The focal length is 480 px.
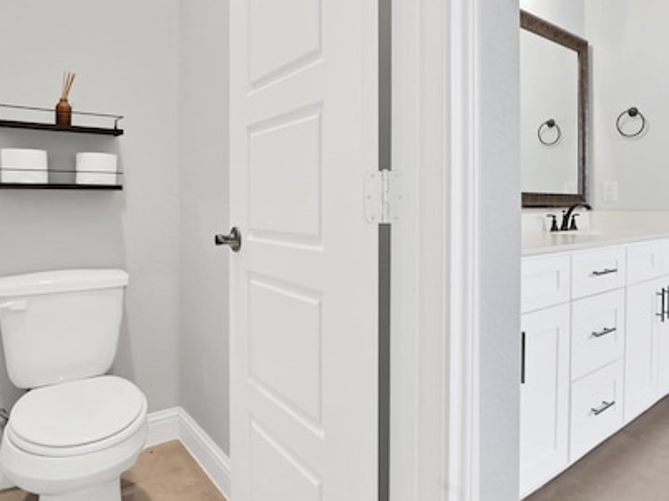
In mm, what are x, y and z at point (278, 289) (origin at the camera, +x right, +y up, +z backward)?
(-129, -88, -1136)

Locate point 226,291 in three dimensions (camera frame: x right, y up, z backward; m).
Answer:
(-0.37, -0.14, -1.69)

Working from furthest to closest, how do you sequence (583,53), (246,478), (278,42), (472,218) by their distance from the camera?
1. (583,53)
2. (246,478)
3. (278,42)
4. (472,218)

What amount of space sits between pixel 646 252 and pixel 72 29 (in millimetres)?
2492

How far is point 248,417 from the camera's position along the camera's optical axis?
1.31 m

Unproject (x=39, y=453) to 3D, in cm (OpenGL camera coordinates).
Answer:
(-73, -50, -128)

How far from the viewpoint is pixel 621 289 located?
70.2 inches

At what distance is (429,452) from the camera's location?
2.75 ft

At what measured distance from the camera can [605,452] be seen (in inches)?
76.6

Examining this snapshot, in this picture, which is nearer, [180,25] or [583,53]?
[180,25]

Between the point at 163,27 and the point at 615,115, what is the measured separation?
7.88ft

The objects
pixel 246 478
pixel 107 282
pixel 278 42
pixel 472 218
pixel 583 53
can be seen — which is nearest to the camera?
pixel 472 218

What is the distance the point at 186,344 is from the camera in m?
2.06

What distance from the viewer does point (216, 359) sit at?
179 cm

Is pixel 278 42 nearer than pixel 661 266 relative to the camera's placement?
Yes

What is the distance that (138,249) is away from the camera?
2026 millimetres

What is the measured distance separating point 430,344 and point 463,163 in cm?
31

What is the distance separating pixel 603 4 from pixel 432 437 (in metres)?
2.82

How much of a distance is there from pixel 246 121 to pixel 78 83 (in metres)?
1.01

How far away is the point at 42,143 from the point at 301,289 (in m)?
1.36

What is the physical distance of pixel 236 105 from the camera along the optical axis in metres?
1.29

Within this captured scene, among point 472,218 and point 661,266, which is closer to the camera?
point 472,218

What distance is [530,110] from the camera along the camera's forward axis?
2349mm
